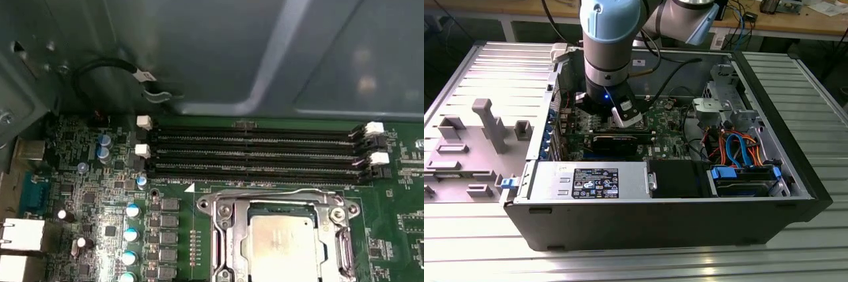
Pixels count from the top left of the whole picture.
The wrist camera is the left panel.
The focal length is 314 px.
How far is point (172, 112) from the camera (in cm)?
22.1
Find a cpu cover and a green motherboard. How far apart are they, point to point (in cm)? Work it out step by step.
Cpu cover: at (275, 200), depth ≈ 19.5 cm
Green motherboard: at (108, 239), depth ≈ 19.7 cm
Offset across the image ≈ 10.8 cm
Depth offset = 19.7 - 19.5 = 0.2 cm
Distance = √(offset across the image² + depth offset²) = √(10.8² + 0.2²) = 10.8 cm
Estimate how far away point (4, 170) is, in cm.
17.8
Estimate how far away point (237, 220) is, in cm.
19.1
